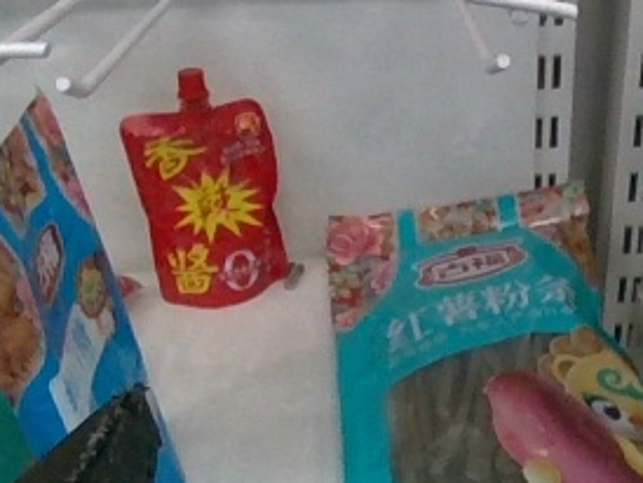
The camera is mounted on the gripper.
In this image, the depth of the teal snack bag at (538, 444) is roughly 0.489 m.
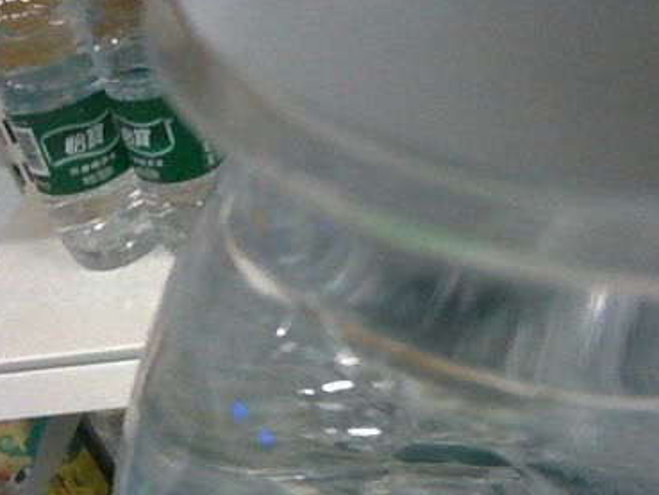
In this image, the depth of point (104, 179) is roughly 0.444 m.
